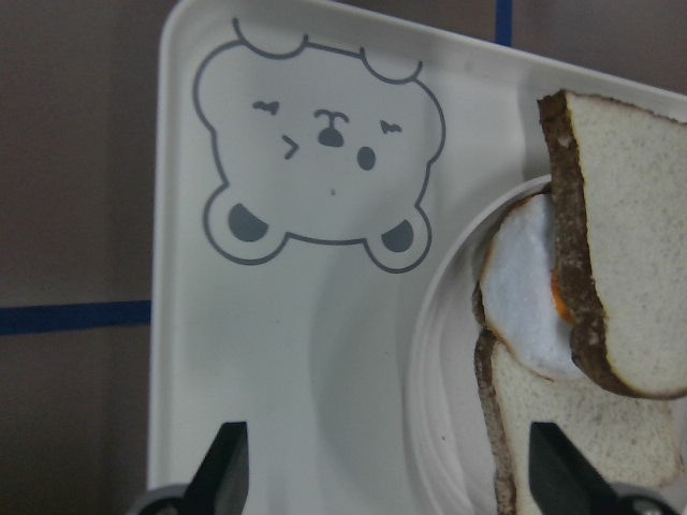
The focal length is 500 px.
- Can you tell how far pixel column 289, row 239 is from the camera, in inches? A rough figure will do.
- 8 inches
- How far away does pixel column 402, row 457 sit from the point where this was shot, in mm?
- 231 millimetres
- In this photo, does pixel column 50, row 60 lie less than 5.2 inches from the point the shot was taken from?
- no
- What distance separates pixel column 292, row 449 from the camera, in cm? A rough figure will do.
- 21 centimetres
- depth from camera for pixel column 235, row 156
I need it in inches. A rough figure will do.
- 8 inches
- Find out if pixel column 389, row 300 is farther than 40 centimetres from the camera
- no
